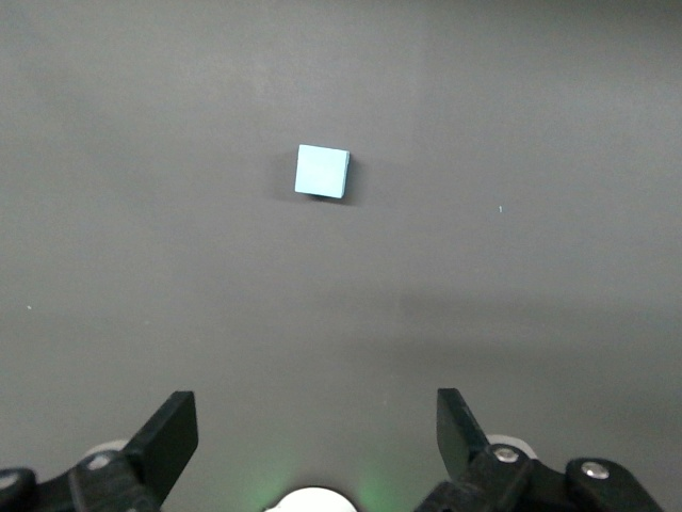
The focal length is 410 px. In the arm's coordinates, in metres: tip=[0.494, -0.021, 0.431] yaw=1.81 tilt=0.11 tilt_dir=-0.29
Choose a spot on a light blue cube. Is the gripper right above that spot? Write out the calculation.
Light blue cube: pixel (323, 165)
Spot straight below the gripper: (354, 248)
Gap right in the picture ≈ -0.035 m
Gap up in the picture ≈ 0.114 m
Picture right, in the arm's axes = (cos(yaw), sin(yaw)) = (cos(1.81), sin(1.81)) = (-0.237, 0.972)
Picture up, in the arm's axes = (-sin(yaw), cos(yaw)) = (-0.972, -0.237)
Move = gap right × picture right + gap up × picture up = -0.035 × (-0.237, 0.972) + 0.114 × (-0.972, -0.237) = (-0.103, -0.061) m
Goal = tip + move = (0.494, -0.021) + (-0.103, -0.061) = (0.391, -0.082) m
Distance to move = √((-0.103)² + (-0.061)²) = 0.120 m
Lined up (within 0.02 m)? 0.120 ≥ 0.02, so no
